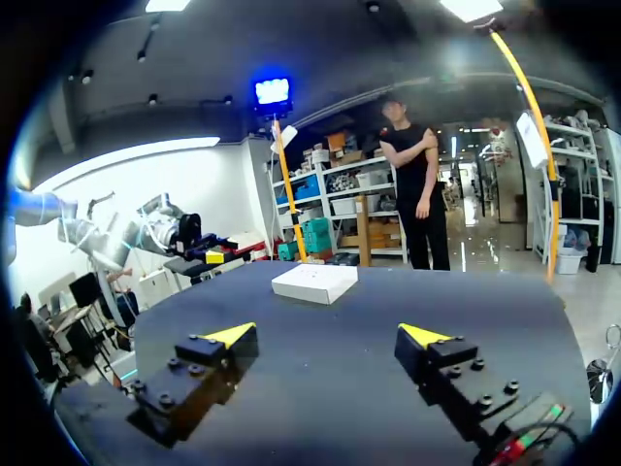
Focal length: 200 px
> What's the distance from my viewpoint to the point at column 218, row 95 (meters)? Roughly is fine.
Looks like 2.4m.
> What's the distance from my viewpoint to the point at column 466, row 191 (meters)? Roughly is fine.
Looks like 4.3m.
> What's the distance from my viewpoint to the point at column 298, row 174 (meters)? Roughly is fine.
Looks like 3.4m.
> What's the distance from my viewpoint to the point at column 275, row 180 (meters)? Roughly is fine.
Looks like 3.9m.
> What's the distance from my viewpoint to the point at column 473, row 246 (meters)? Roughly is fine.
Looks like 2.7m.
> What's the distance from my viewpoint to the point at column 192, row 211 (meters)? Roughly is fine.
Looks like 2.8m.
